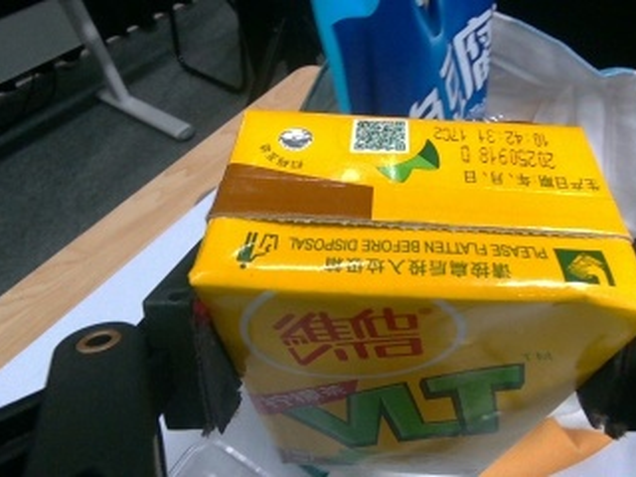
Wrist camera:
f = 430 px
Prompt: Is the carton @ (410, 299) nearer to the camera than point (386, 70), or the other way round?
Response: the carton @ (410, 299)

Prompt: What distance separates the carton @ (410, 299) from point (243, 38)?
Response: 1.586 m

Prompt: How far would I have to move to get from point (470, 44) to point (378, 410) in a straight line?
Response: 0.202 m

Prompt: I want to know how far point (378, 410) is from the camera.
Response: 0.093 m

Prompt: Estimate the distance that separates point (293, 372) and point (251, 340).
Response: 0.013 m

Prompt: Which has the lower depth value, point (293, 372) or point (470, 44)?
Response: point (293, 372)

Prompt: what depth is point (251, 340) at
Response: 0.077 m

